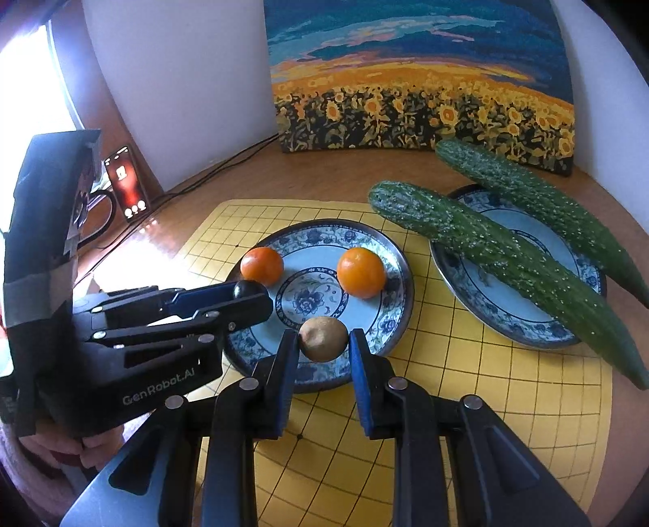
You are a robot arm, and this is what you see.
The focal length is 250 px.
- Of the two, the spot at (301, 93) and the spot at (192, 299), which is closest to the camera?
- the spot at (192, 299)
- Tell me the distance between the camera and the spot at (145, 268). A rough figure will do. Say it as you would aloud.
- twenty-eight centimetres
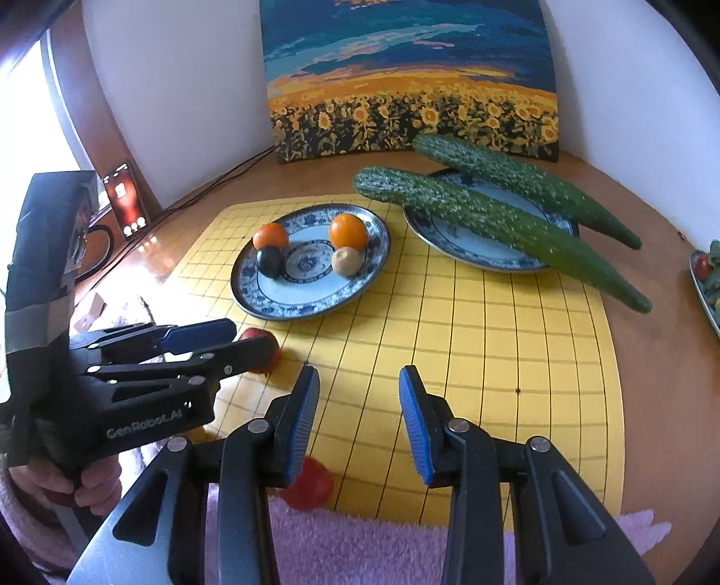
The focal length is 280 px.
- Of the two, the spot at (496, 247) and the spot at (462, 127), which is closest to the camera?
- the spot at (496, 247)
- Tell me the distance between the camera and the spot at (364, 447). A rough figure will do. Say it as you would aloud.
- fourteen centimetres
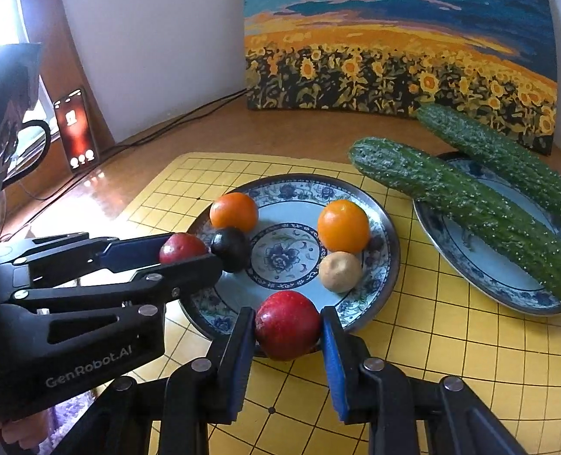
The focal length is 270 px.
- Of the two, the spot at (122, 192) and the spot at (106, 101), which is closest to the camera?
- the spot at (122, 192)
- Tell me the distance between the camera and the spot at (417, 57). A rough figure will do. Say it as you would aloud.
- twenty-seven centimetres
